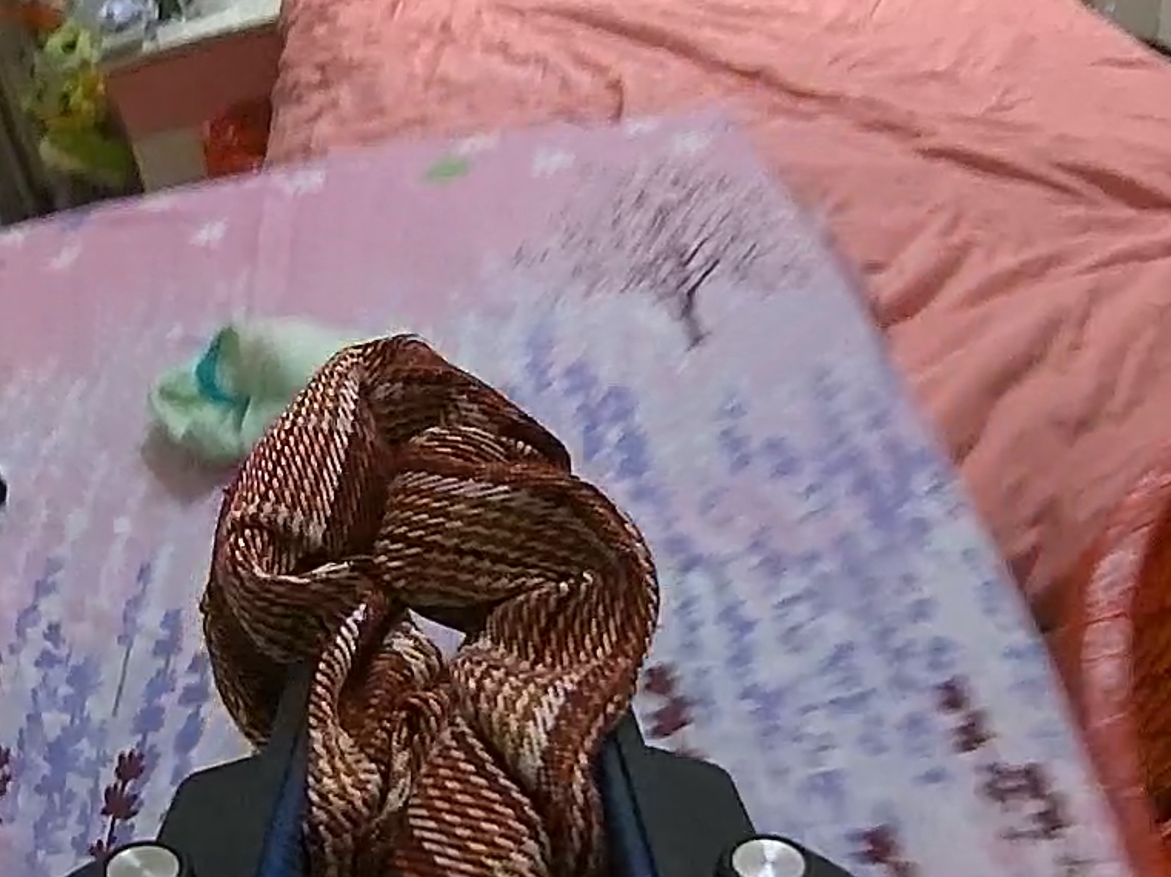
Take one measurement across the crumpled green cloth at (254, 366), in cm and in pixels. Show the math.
Actual size ≈ 5.7 cm
Opposite edges: (174, 445), (302, 319)
Size in the image = √((302 − 174)² + (445 − 319)²) = 180 px
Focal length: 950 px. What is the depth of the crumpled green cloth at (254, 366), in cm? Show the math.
Depth = focal length × actual size / size in the image = 950 × 5.7 / 180 = 30.1 cm
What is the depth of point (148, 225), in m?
0.440
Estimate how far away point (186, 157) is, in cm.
197.3
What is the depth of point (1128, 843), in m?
0.157
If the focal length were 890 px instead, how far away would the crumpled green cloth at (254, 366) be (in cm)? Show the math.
Depth = focal length × actual size / size in the image = 890 × 5.7 / 180 = 28.2 cm
